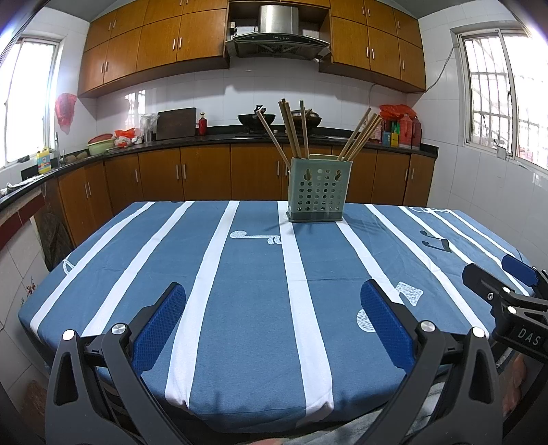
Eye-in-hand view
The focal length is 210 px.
Query: What depth does the camera see the green perforated utensil holder near (315, 189) at? Answer in cm.
Result: Approximately 44.8 cm.
Query: What is the distance between the camera and point (221, 203)? Answer in cm.
Result: Approximately 57.1 cm.
Query: Estimate how far from the lens point (337, 289) is. Answer in cm.
Result: Approximately 27.9 cm.
Query: Check: point (246, 169) nearer than 70 cm to camera?
Result: No.
Query: Which is nearer in depth, point (325, 350) or point (257, 177)?
Result: Point (325, 350).
Query: Is point (299, 118) less than 300 cm away from where the picture was taken?
Result: Yes.
